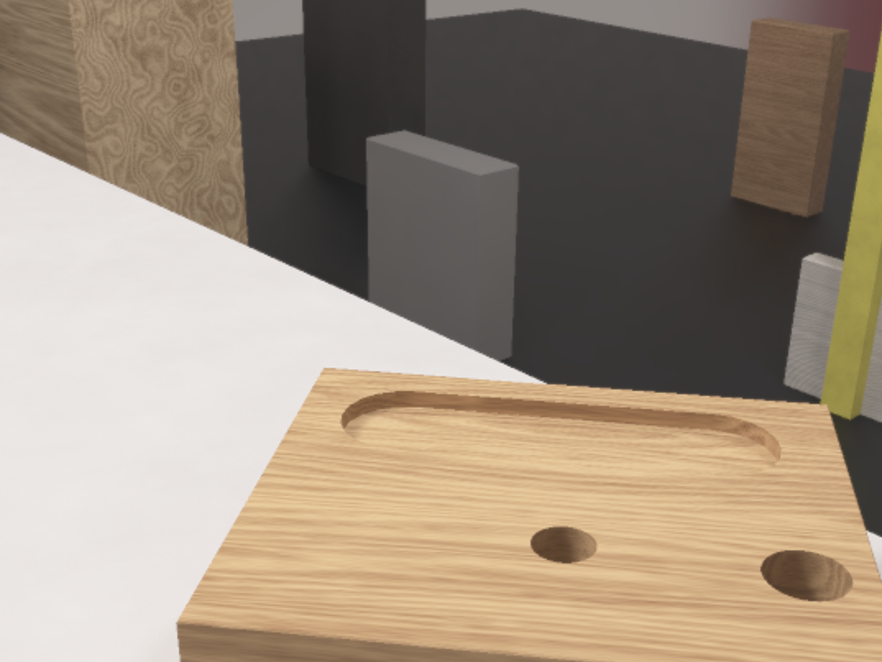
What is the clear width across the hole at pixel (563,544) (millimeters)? 19 mm
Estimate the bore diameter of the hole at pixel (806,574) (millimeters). 25 mm
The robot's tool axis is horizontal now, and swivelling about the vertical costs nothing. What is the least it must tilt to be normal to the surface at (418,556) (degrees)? 90°
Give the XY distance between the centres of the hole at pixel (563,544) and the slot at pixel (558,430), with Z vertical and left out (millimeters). 71 mm
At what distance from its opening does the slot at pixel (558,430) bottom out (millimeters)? 6 mm
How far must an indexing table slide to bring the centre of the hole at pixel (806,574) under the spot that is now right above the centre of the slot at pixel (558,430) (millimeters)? 106 mm
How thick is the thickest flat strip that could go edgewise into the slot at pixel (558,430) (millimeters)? 44 mm
